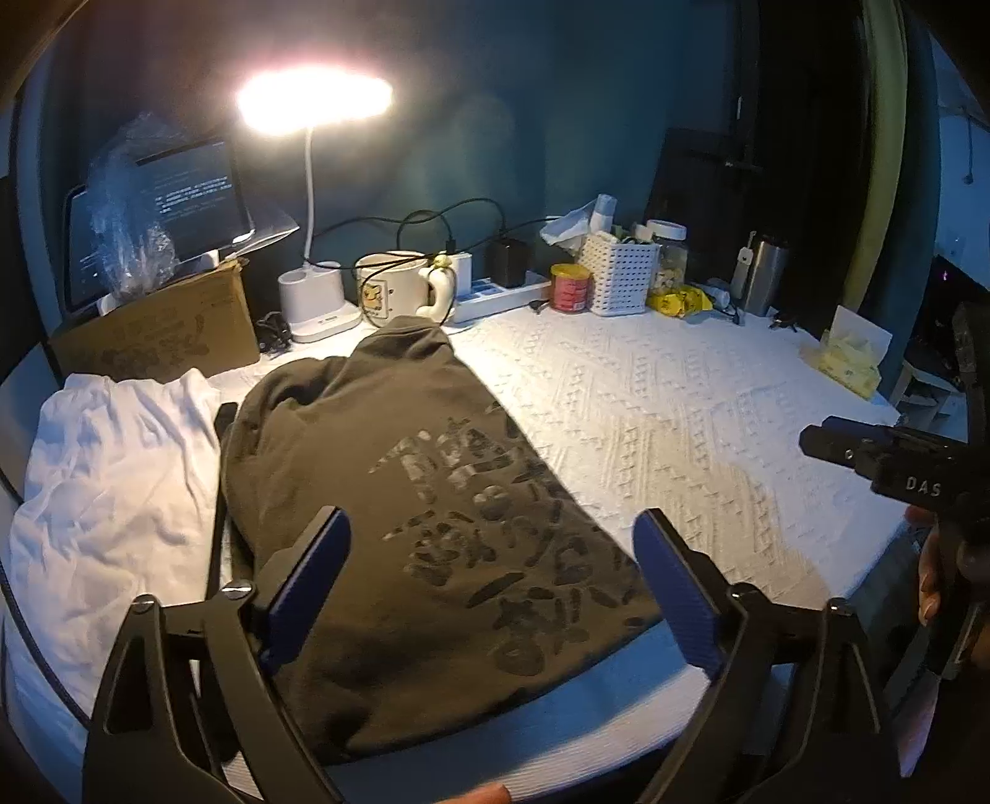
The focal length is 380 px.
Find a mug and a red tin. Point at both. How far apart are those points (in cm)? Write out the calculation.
Mug: pixel (396, 287), depth ≈ 45.0 cm
Red tin: pixel (570, 287), depth ≈ 51.6 cm
Difference across the image ≈ 23.1 cm
Depth difference = 51.6 − 45.0 = 6.6 cm
Straight-line distance = √(difference across the image² + depth difference²) = √(23.1² + 6.6²) = 24.0 cm
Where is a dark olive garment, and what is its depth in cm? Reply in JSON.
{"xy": [396, 495], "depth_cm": 25.2}
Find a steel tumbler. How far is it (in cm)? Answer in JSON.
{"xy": [764, 279], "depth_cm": 55.3}
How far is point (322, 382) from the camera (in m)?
0.335
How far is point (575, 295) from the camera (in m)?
0.524
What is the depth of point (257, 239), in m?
0.333
